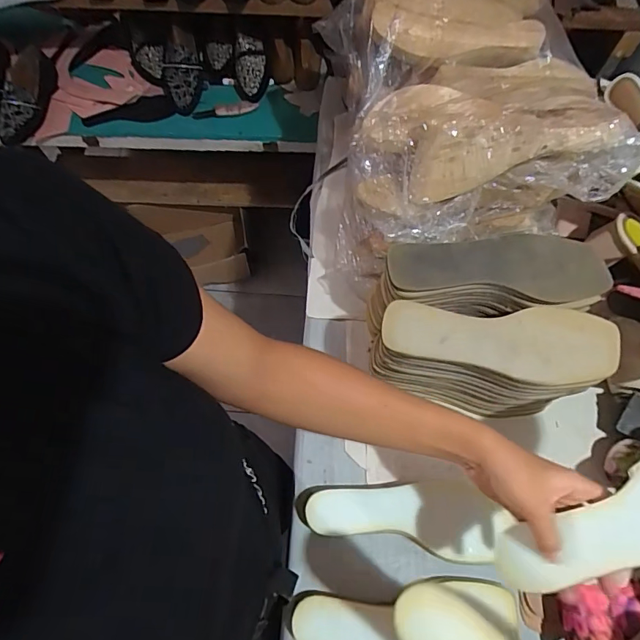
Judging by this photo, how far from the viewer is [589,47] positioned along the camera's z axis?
0.979 m

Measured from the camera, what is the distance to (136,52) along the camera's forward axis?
1.057 meters

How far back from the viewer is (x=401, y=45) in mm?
550

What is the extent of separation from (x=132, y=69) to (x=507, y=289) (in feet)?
3.509

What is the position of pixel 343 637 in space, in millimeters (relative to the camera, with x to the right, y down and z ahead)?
(26, 340, 483)

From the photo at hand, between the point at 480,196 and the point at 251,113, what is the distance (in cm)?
70.0

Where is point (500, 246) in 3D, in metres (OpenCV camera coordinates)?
(0.204, -0.083, 0.509)

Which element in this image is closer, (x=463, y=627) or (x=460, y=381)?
(x=463, y=627)

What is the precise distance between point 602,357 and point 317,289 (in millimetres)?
378

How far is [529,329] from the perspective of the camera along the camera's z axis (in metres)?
0.473

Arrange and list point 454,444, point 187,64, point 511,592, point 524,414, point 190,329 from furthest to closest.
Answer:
point 187,64 → point 524,414 → point 511,592 → point 454,444 → point 190,329

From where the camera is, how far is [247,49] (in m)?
1.015

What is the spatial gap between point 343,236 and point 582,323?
1.049 feet

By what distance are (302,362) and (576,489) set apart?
0.815 feet

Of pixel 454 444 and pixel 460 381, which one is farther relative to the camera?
pixel 460 381

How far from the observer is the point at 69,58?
1.095 metres

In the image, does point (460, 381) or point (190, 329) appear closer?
point (190, 329)

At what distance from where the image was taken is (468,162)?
0.495 meters

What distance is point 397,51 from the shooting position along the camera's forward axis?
55.4cm

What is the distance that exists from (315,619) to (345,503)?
122 millimetres

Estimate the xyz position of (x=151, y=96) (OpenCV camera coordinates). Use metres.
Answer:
(-0.403, -0.535, 1.076)

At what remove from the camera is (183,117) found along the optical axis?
1.031 meters

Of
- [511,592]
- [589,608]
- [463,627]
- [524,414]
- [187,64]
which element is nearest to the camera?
[463,627]
